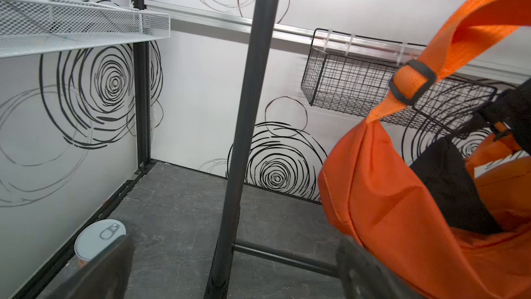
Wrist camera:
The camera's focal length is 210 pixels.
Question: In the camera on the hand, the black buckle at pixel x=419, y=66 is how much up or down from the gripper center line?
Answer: 1.9 inches up

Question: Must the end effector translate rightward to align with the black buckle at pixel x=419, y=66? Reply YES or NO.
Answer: YES

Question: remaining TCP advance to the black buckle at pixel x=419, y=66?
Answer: around 4.5 inches

